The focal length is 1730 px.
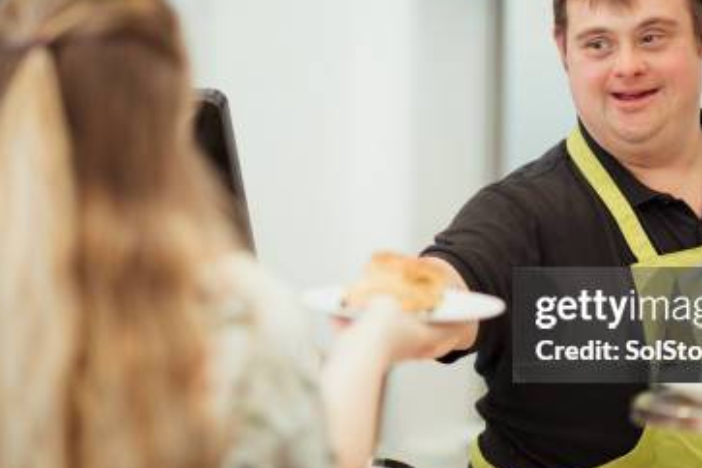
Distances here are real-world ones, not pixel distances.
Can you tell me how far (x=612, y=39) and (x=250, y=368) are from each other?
145 centimetres

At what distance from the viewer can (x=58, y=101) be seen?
1.46 meters

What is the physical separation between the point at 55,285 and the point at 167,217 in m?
0.11

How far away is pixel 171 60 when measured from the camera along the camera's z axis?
1.51m

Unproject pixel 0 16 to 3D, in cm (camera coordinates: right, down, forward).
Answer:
(-31, -19, 153)

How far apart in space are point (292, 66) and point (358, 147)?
1.11 ft

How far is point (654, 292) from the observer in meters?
2.72

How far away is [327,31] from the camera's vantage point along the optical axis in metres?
5.66

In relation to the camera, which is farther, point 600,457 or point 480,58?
point 480,58

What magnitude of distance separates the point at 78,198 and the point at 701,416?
0.70 meters

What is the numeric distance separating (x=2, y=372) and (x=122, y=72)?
270 millimetres

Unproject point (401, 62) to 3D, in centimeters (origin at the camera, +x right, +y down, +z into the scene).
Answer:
(16, -54, 541)

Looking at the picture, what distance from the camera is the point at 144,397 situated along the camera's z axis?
4.69ft

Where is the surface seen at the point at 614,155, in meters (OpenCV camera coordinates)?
(0.44, -0.13, 2.88)

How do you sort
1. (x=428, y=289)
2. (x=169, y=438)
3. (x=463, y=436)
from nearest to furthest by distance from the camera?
(x=169, y=438) < (x=428, y=289) < (x=463, y=436)

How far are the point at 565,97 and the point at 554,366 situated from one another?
267cm

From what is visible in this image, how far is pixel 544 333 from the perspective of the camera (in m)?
2.71

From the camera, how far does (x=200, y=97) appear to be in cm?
223

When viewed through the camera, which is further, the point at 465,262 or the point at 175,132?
the point at 465,262

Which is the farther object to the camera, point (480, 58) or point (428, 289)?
point (480, 58)

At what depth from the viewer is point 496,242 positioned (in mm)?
2634

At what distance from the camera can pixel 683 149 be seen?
9.43 feet

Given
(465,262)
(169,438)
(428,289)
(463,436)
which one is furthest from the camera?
(463,436)
